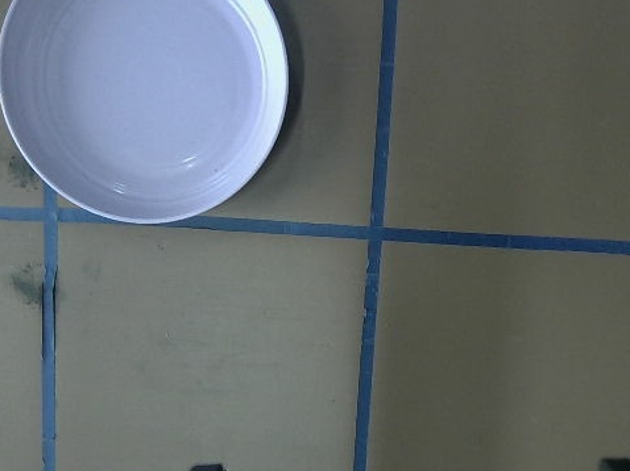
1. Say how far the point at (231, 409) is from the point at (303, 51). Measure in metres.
about 0.273m
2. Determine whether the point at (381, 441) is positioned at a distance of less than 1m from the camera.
yep
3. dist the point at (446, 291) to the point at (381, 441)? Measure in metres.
about 0.127m
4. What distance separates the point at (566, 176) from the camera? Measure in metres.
about 0.432m
